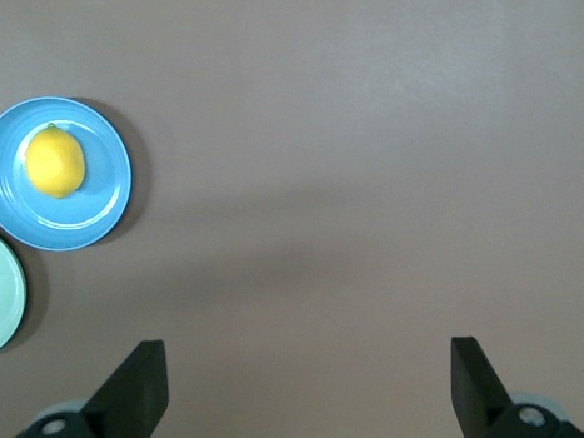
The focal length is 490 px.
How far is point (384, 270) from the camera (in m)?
0.64
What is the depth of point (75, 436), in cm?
9.9
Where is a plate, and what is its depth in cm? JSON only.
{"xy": [109, 184], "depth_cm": 62.6}
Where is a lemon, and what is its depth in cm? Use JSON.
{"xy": [53, 163], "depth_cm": 57.1}
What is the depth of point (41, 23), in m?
0.62
